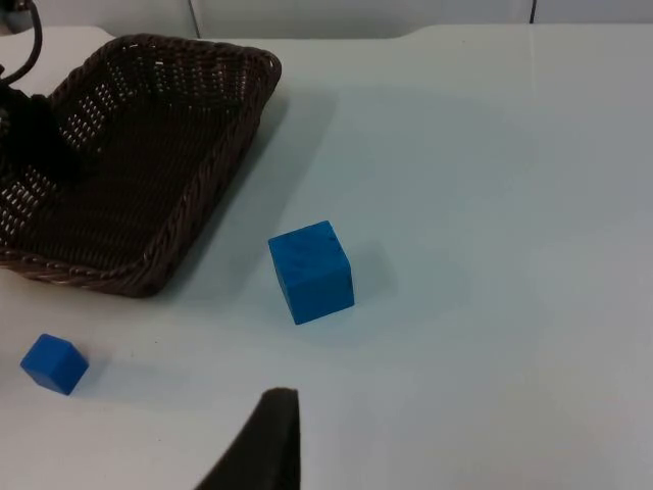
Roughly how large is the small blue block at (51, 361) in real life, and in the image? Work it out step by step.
True span ≈ 4.0 cm
Endpoints: (31, 348), (79, 379)
Span in pixels = √((79 − 31)² + (379 − 348)²) = 57 px
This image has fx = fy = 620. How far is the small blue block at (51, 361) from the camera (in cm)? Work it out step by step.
Depth = focal length × true span ÷ span in pixels = 620 × 4.0 ÷ 57 = 43.5 cm
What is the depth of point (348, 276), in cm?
45.0
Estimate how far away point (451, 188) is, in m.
0.555
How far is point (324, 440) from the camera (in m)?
0.413
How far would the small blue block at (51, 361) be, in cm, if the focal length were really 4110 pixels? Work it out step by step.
Depth = focal length × true span ÷ span in pixels = 4110 × 4.0 ÷ 57 = 288.4 cm
